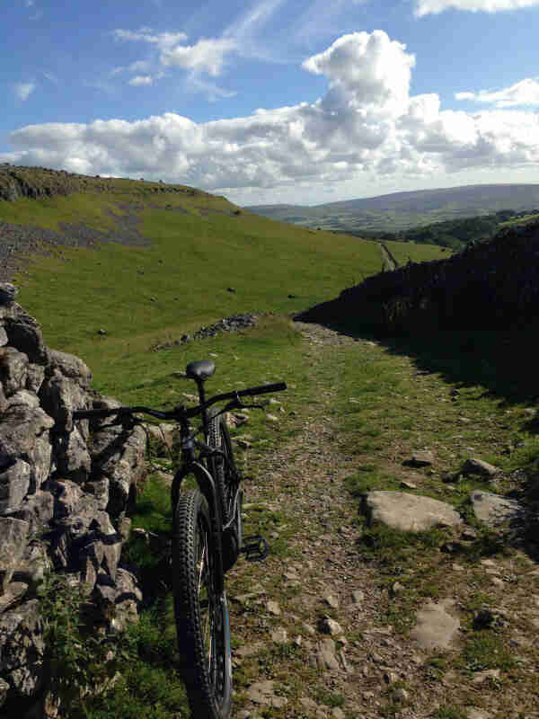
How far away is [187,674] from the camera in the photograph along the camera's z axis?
3.29 m

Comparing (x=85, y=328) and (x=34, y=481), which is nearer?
(x=34, y=481)

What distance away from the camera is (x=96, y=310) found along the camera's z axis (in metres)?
47.4

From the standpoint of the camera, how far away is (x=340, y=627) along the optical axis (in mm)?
5273

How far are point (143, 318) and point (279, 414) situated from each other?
3763 cm

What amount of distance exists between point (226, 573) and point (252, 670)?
5.20 ft

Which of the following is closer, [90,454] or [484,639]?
[484,639]

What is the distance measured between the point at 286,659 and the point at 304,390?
1128cm

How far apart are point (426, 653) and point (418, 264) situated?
3044cm

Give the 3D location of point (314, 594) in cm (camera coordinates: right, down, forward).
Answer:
(59, 305, 588)

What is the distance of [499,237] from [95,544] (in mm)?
26647

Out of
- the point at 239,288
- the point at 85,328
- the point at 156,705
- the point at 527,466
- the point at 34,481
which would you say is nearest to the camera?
the point at 156,705

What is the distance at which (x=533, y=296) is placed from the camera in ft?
67.8

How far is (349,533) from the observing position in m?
7.15

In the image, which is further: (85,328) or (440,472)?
(85,328)

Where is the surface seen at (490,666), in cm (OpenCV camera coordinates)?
(222, 307, 453)

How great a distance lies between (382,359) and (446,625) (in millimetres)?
16330

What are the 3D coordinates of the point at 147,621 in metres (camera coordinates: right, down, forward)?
(-1.31, 2.83, 4.88)

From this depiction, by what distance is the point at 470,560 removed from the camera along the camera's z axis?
20.3 feet

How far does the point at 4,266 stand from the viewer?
54969mm

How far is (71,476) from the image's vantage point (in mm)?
5730

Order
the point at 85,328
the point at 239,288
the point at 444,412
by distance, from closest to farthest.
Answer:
the point at 444,412, the point at 85,328, the point at 239,288

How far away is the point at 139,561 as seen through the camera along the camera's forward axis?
19.3 feet
